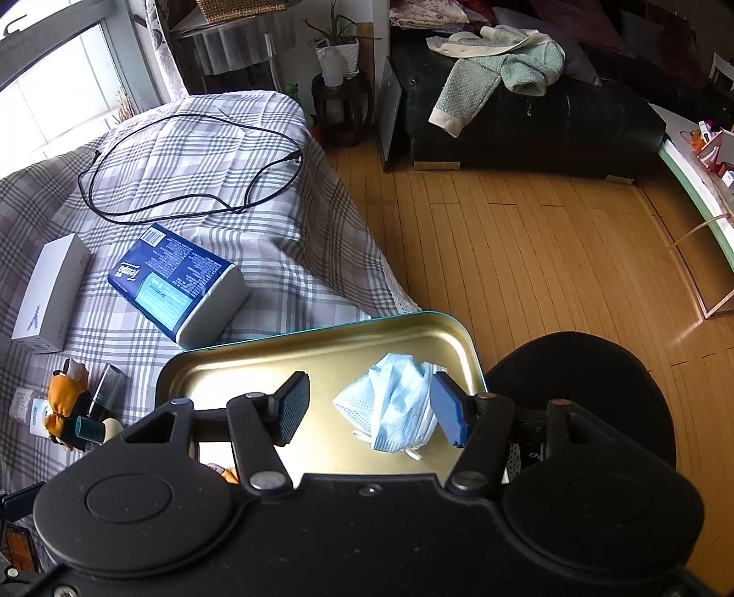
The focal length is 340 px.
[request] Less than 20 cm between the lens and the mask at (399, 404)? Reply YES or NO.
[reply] NO.
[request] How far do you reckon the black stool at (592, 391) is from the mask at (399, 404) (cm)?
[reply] 31.1 cm.
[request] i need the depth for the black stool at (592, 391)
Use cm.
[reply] 38.5 cm.
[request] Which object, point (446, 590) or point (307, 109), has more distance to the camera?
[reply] Point (307, 109).
